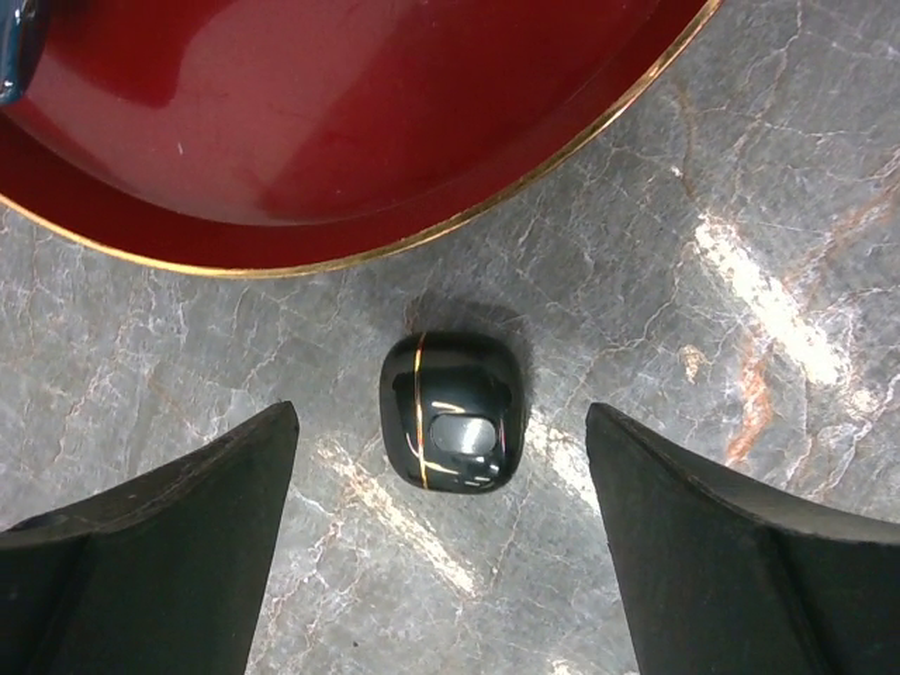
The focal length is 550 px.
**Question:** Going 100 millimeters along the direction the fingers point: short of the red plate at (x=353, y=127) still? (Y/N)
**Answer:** N

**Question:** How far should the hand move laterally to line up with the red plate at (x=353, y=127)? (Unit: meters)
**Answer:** Left by 0.025 meters

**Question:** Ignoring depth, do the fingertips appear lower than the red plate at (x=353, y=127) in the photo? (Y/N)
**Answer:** Y

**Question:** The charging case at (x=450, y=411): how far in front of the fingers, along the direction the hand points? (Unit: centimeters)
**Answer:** 0.7 centimeters

